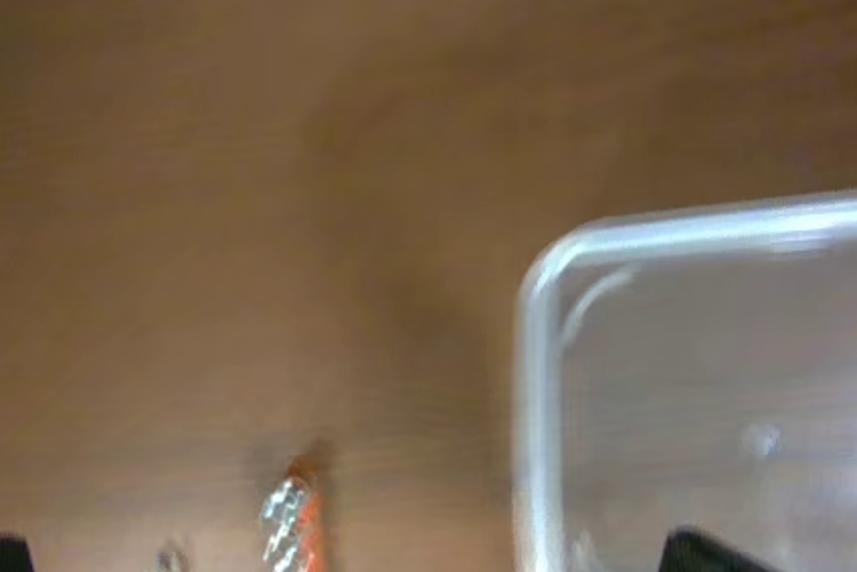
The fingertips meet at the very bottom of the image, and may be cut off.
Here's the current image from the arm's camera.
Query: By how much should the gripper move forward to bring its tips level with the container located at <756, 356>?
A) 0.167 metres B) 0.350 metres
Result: A
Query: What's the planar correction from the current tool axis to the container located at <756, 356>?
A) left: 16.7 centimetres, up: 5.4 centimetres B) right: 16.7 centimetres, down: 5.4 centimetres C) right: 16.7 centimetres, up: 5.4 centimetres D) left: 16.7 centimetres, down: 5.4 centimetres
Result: B
